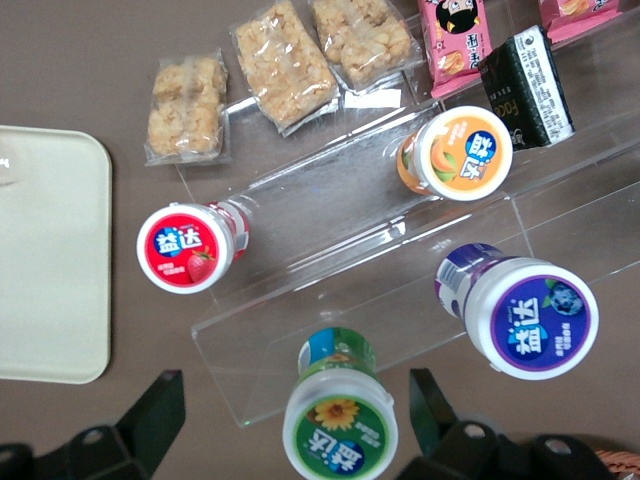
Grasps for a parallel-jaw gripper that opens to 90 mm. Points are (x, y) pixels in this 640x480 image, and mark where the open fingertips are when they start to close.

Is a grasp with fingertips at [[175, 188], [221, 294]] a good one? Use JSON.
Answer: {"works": true}

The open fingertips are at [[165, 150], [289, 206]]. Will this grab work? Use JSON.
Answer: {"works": false, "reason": "misses"}

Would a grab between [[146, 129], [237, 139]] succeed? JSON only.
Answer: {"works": true}

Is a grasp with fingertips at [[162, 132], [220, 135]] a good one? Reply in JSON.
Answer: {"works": false, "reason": "too_narrow"}

